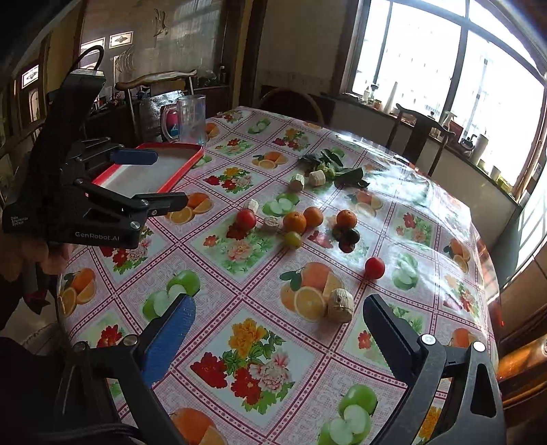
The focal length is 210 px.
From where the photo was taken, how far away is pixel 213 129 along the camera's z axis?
570 millimetres

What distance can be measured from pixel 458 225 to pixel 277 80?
195.8 cm

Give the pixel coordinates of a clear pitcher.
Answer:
[191,120]

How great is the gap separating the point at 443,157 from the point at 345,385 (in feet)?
5.27

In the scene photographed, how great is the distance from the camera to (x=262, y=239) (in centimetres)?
31.6

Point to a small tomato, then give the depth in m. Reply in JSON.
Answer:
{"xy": [374, 268], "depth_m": 0.275}

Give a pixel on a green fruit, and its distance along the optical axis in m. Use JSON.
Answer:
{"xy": [293, 239], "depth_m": 0.298}

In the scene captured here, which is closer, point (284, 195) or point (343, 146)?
point (284, 195)

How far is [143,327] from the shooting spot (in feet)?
0.62

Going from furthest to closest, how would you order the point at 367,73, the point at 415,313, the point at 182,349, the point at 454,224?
the point at 367,73, the point at 454,224, the point at 415,313, the point at 182,349

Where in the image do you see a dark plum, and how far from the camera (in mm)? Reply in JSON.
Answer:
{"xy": [350, 236], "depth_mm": 326}

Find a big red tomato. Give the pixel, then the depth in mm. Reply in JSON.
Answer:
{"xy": [246, 219], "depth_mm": 314}

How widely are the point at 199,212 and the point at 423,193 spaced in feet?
1.75

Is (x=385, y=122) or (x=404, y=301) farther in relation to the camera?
(x=385, y=122)

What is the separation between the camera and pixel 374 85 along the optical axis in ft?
4.05

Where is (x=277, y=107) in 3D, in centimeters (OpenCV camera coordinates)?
(-1.8, -123.7, 177.4)

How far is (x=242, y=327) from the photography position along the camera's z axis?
0.714 ft

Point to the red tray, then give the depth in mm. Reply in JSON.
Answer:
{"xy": [164, 171], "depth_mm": 417}

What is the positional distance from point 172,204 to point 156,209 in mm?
21

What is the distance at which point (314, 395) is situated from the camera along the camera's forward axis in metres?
0.17

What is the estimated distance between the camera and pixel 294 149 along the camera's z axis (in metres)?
0.54

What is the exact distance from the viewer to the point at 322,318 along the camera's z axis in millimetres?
238

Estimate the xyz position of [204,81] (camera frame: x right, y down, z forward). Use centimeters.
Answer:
(-58.3, -120.1, 125.0)
